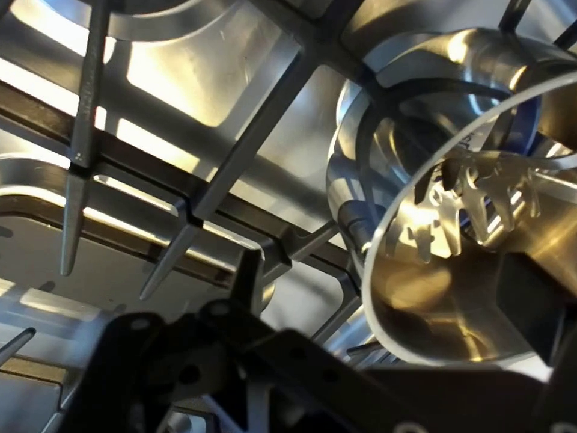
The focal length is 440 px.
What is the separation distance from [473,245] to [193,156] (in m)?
0.217

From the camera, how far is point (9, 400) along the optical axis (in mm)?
453

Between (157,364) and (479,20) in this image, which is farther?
(479,20)

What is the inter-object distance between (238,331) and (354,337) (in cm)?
31.9

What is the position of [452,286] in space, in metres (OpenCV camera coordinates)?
(0.113, 0.048, 0.301)

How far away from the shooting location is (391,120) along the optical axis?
23.9cm

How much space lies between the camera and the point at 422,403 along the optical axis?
0.278 feet

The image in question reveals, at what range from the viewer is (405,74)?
0.784 feet

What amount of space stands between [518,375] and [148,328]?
0.083 metres

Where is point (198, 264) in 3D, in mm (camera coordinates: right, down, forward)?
(-77, 41, 380)

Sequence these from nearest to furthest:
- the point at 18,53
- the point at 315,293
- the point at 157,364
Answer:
the point at 157,364, the point at 18,53, the point at 315,293

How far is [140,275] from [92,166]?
0.122m

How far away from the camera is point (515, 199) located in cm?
24.1

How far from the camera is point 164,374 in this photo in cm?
10.9

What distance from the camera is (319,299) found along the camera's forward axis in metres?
0.475

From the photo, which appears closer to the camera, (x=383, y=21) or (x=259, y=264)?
(x=259, y=264)

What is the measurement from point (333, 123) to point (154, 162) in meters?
0.152

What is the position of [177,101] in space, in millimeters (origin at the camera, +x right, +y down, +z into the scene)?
(-80, -83, 319)

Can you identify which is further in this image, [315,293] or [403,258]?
[315,293]

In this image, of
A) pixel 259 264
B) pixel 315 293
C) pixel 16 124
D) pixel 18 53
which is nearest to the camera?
pixel 259 264

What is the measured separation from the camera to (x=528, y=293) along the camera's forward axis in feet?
0.455

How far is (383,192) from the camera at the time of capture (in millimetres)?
221

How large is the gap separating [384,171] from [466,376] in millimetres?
148
